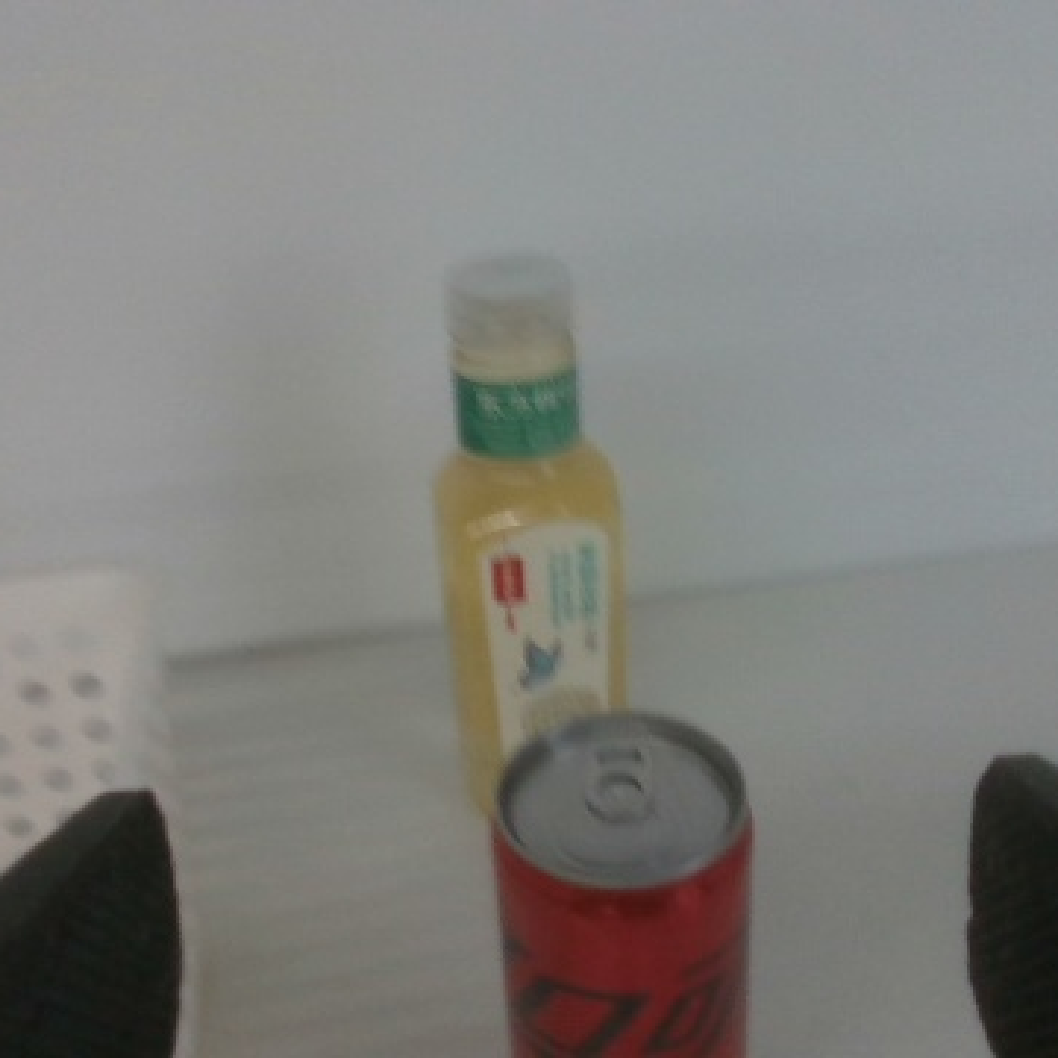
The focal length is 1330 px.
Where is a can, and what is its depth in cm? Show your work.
Pixel: (627, 821)
Opposite edges: (498, 884), (747, 884)
Size in pixels = 747 − 498 = 249 px
Real size ≈ 5.3 cm
Distance = focal length × real size / size in pixels = 1330 × 5.3 / 249 = 28.3 cm
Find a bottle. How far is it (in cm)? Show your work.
Pixel: (527, 509)
Opposite edges: (438, 538), (619, 521)
Size in pixels = √((619 − 438)² + (538 − 521)²) = 182 px
Real size ≈ 6.1 cm
Distance = focal length × real size / size in pixels = 1330 × 6.1 / 182 = 44.6 cm
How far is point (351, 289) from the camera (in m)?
0.543
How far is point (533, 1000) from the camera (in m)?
0.291
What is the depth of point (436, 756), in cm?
53.6
